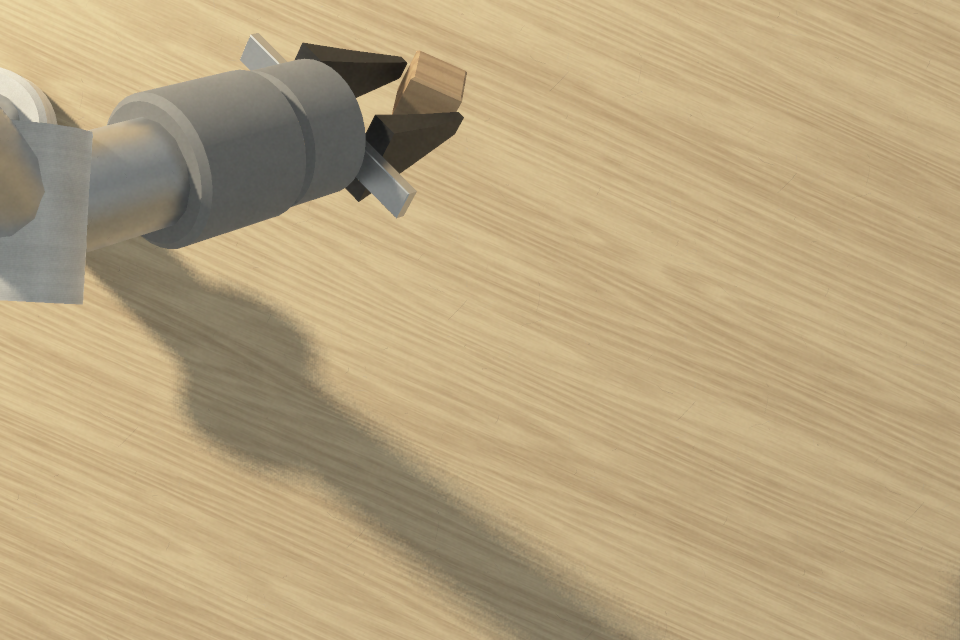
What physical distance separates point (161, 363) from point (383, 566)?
7.90 inches

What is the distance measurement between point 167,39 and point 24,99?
10.3 centimetres

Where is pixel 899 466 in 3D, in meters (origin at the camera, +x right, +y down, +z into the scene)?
(0.280, 0.098, 1.132)

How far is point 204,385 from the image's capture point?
44.58 inches

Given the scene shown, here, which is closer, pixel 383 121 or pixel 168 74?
pixel 383 121

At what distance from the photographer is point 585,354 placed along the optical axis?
1.132m

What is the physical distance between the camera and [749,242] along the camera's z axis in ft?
3.714

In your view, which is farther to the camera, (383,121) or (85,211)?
(383,121)

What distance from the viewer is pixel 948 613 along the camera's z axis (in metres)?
1.133

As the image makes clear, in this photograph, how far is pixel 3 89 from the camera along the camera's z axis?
3.598 ft

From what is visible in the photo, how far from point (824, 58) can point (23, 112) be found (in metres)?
0.527

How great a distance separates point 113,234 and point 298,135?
9.4 cm

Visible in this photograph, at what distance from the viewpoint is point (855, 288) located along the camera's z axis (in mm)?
1132

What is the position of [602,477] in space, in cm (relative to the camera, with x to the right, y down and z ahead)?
(8.2, 10.5, 113.2)

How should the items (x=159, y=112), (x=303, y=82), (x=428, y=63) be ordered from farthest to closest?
(x=428, y=63), (x=303, y=82), (x=159, y=112)

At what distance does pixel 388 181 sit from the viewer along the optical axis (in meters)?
0.739

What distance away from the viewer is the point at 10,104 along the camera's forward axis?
3.568 feet
